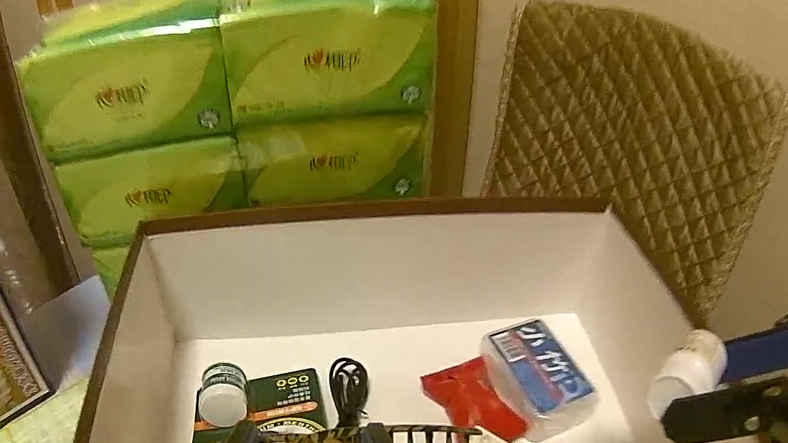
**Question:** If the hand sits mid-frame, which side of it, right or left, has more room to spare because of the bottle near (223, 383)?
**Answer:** right

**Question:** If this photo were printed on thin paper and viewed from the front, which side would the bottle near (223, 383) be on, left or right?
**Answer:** left

